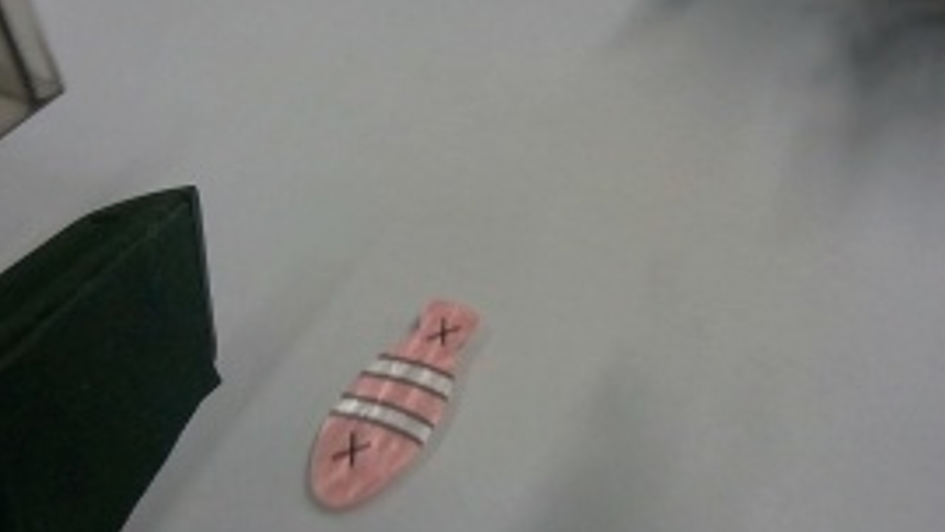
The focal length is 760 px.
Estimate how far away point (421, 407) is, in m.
0.185
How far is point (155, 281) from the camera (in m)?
0.076
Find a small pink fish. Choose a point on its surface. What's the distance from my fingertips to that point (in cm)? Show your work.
Where the fingertips would meet: pixel (575, 240), depth: about 11.4 cm
Small pink fish: pixel (390, 411), depth: about 18.3 cm
Ahead = object depth - fingertip depth = 18.3 - 11.4 = 6.9 cm
Right of the fingertips: about -3.9 cm
Down from the fingertips: about 4.6 cm
Distance = sqrt(ahead^2 + right^2 + down^2) = sqrt(6.9^2 + (-3.9)^2 + 4.6^2) = 9.2 cm
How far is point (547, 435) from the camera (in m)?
0.183
